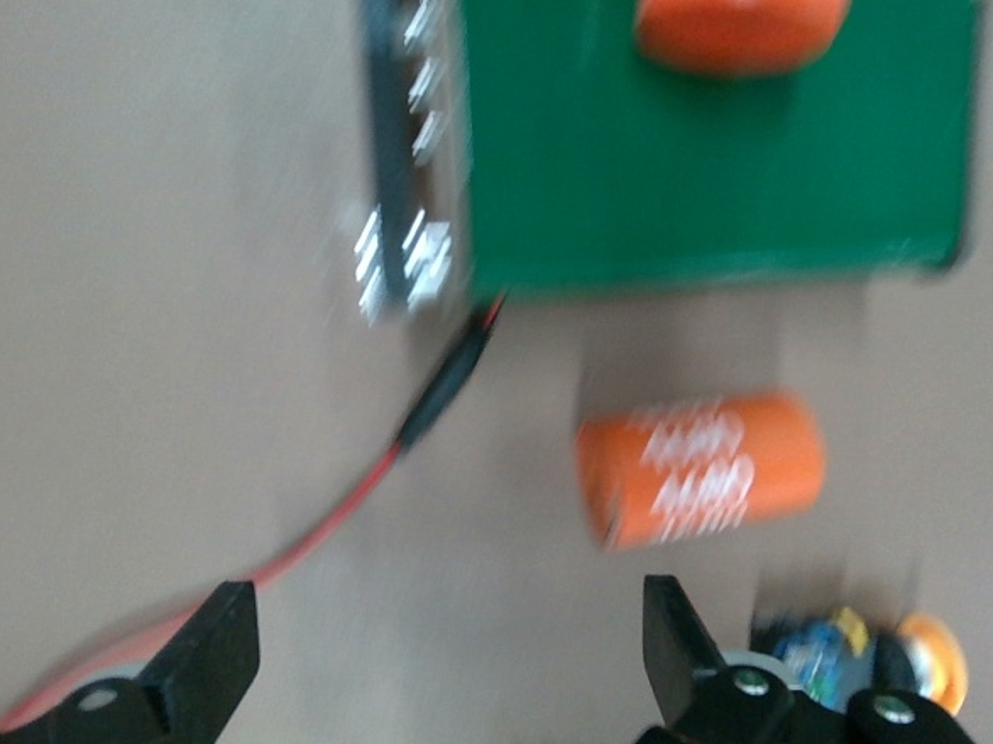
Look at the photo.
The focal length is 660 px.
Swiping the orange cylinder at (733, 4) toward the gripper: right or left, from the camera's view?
Left.
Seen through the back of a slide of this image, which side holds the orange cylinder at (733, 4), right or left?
Left.
